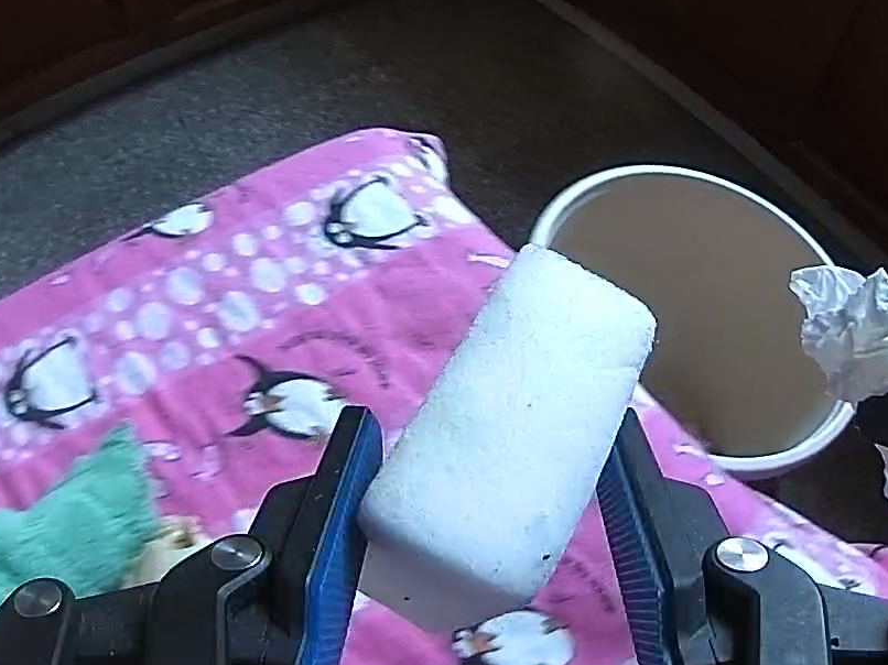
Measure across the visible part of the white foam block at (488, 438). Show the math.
Physical size ≈ 2.9 cm
Edges: (425, 400), (587, 499)
Size in the image = √((587 − 425)² + (499 − 400)²) = 190 px
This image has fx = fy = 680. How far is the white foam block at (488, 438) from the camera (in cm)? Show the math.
Distance = focal length × physical size / size in the image = 680 × 2.9 / 190 = 10.4 cm
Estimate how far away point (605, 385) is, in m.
0.107
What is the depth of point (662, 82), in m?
1.322
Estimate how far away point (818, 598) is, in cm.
6.4
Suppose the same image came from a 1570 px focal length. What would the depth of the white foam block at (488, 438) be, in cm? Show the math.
Distance = focal length × physical size / size in the image = 1570 × 2.9 / 190 = 24.0 cm
